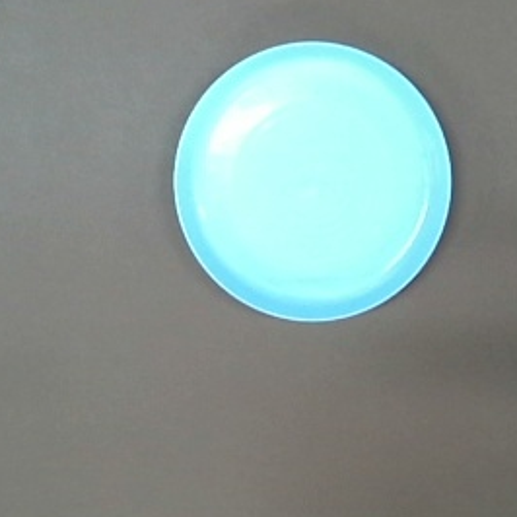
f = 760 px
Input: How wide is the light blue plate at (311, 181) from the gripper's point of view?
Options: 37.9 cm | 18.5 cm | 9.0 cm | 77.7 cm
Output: 18.5 cm
